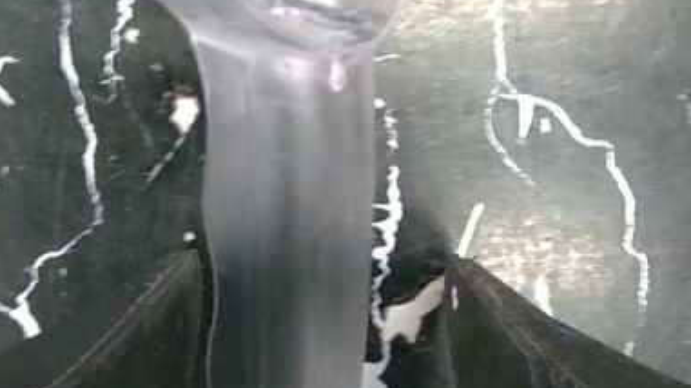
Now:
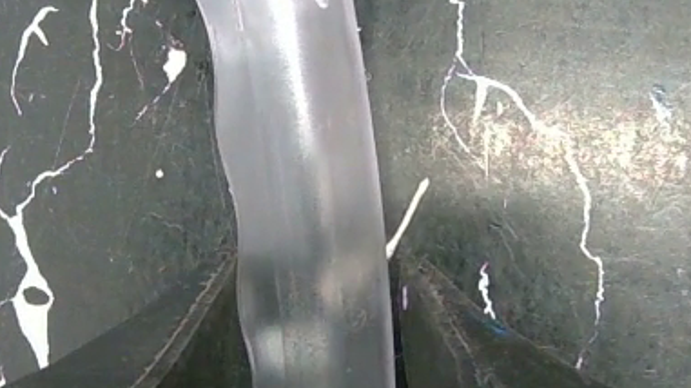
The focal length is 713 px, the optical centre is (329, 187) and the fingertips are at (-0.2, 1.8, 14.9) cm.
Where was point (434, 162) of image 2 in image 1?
[485, 186]
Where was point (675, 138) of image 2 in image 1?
out of view
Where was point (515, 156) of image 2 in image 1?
[563, 170]
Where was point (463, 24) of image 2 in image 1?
[503, 41]
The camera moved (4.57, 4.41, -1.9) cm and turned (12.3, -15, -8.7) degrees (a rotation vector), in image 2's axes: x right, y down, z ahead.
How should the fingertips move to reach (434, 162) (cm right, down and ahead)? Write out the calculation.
Same point in image 1: (485, 186)
Lens distortion: small
Without the rotation = (485, 186) rotated by (-12.3, 15, 8.7) degrees = (691, 392)
Parallax in x = 691 - 434 = 257 px
Pixels from centre = 691 - 329 = 362 px
Depth = (focal length * move right - pixels from centre * move ahead) / parallax = (713 * 4.57 - 362 * (-1.9)) / 257 = (3258.41 - (-687.8)) / 257 = 3946.21 / 257 = 15.4 cm
Right of the camera = (x - centre x) * depth / focal length = (434 - 329) * 15.4 / 713 = 2.3 cm
Down from the camera = (y - centre y) * depth / focal length = (162 - 187) * 15.4 / 713 = -0.5 cm
Offset = (right, down, depth) - fingertips = (2.3, -0.5, 15.4) - (-0.2, 1.8, 14.9) = (2.5, -2.3, 0.5) cm
Would closing now pinch that exact spot? no
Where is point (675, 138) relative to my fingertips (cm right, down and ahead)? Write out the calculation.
Same point in image 1: out of view, so can't triangulate
Depth ~ 14.3 cm
Right of the camera = (x - centre x) * depth / focal length = (675 - 329) * 14.3 / 713 = 6.9 cm
Down from the camera = (y - centre y) * depth / focal length = (138 - 187) * 14.3 / 713 = -1.0 cm
Offset = (right, down, depth) - fingertips = (6.9, -1.0, 14.3) - (-0.2, 1.8, 14.9) = (7.1, -2.8, -0.6) cm
Would closing now pinch that exact spot? no
